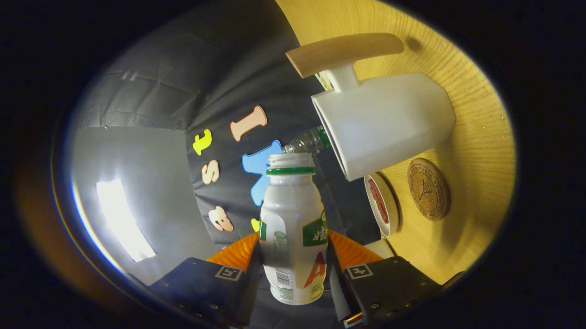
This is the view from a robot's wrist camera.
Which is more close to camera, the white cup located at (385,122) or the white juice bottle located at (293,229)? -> The white cup, I think.
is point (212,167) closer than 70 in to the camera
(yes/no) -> yes
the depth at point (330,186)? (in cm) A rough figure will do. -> I'd say 74 cm.
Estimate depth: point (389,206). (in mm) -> It's roughly 215 mm from the lens.
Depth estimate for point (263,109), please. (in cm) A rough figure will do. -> I'd estimate 92 cm.
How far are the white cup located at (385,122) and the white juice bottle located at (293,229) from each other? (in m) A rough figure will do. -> Straight line: 0.09 m.
